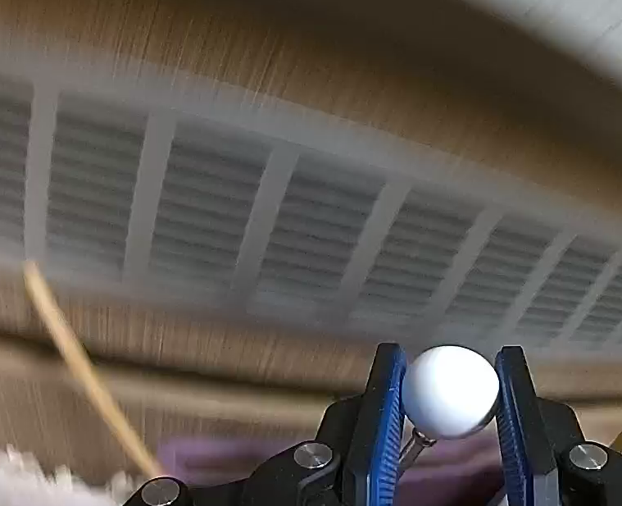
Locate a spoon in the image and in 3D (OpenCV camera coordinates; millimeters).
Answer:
(451, 390), at (30, 31, 105)

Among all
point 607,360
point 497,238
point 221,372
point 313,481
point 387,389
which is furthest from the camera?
point 607,360

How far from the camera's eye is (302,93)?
133 mm

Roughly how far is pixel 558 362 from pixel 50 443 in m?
0.25

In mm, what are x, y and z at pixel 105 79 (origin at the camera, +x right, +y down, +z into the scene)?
(-58, -44, 124)

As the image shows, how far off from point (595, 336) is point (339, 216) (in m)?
0.15

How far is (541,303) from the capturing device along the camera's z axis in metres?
0.19

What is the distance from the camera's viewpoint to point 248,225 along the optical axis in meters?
0.15

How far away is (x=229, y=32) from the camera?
12.1 cm

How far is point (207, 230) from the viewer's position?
0.507ft

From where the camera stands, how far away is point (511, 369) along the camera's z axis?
0.10 meters

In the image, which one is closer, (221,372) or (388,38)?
(388,38)

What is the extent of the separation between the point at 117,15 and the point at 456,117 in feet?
0.33

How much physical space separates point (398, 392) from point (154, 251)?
89 millimetres

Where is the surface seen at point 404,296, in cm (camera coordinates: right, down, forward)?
(3.3, 1.6, 18.0)

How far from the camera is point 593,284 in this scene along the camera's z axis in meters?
0.19

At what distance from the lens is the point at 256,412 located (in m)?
0.21

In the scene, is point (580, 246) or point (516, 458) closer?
point (516, 458)
